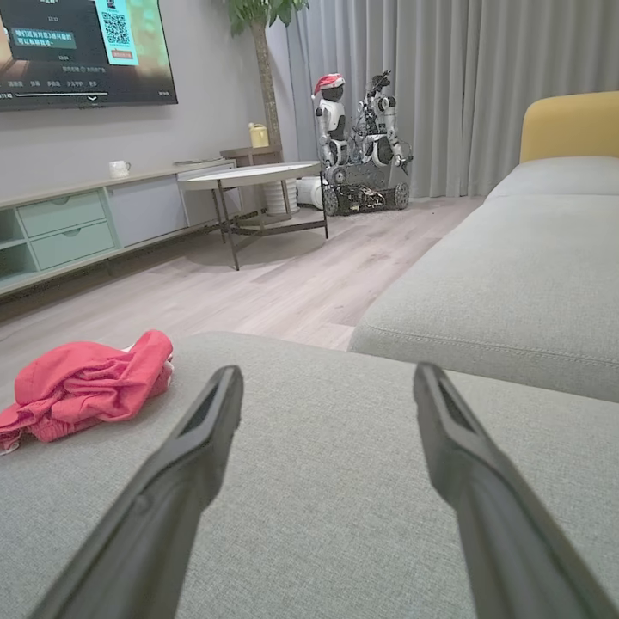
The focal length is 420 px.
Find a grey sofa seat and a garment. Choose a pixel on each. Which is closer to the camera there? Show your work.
Grey sofa seat: pixel (564, 297), depth ≈ 62.2 cm
Garment: pixel (86, 385), depth ≈ 43.2 cm
Depths: 43.2 < 62.2
Answer: garment
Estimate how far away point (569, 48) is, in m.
2.822
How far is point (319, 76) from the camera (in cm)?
367.6
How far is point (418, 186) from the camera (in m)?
3.674
